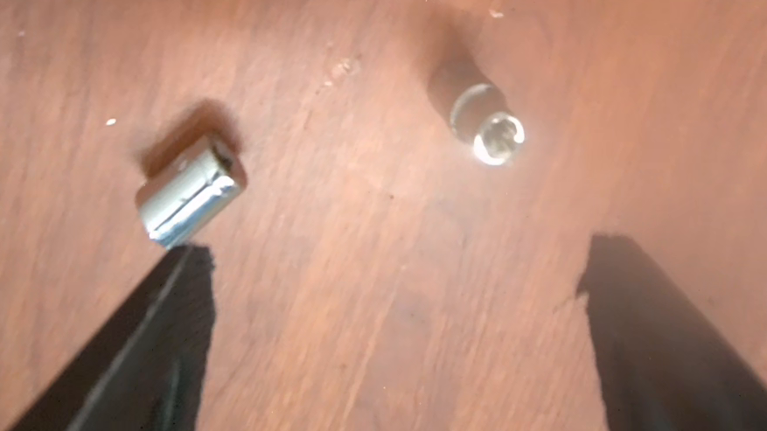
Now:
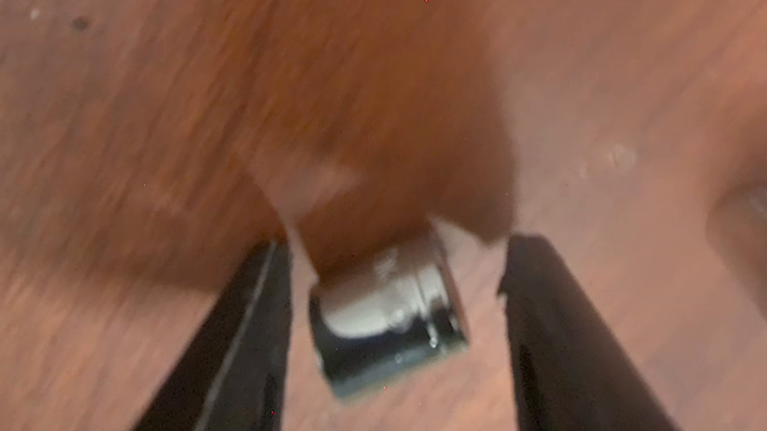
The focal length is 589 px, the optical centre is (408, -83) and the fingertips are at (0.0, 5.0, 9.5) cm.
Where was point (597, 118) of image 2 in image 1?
[323, 44]
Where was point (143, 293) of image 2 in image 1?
[54, 236]
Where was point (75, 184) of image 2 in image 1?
out of view
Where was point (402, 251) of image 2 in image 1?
[191, 149]
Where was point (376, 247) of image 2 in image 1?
[177, 152]
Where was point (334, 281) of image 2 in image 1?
[154, 180]
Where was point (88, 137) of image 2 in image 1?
out of view
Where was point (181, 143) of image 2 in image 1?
[54, 125]
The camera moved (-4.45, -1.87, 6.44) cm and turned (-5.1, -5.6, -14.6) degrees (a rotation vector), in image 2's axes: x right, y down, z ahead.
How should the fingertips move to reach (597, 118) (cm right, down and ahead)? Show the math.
Match in image 1: (323, 44)
Lens distortion: small
Without the rotation = (323, 44) rotated by (5.1, 5.6, 14.6) degrees = (359, -28)
Parallax in x = 359 − 597 = -238 px
Pixels from centre = 359 − 408 = -49 px
Depth = (focal length × move right − pixels from centre × move ahead) ÷ parallax = (589 × (-4.45) − (-49) × 6.44) ÷ (-238) = (-2621.05 − (-315.56)) ÷ (-238) = -2305.49 ÷ (-238) = 9.7 cm
Right of the camera ≈ 3.1 cm
Down from the camera ≈ 3.1 cm
Offset = (right, down, depth) − fingertips = (3.1, 3.1, 9.7) − (0.0, 5.0, 9.5) = (3.1, -1.9, 0.2) cm
Between the fingers? maybe
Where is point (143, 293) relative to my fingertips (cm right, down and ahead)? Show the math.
Match in image 1: (54, 236)
Lens distortion: small
Without the rotation = (54, 236) rotated by (5.1, 5.6, 14.6) degrees = (83, 74)
Parallax in y = 74 − 293 = -219 px
Pixels from centre = 74 − (-83) = 157 px
Depth = (focal length × move down − pixels from centre × move ahead) ÷ parallax = (589 × (-1.87) − 157 × 6.44) ÷ (-219) = (-1101.43 − 1011.08) ÷ (-219) = -2112.51 ÷ (-219) = 9.6 cm
Right of the camera ≈ -4.3 cm
Down from the camera ≈ 5.8 cm
Offset = (right, down, depth) − fingertips = (-4.3, 5.8, 9.6) − (0.0, 5.0, 9.5) = (-4.3, 0.8, 0.1) cm
Between the fingers? maybe
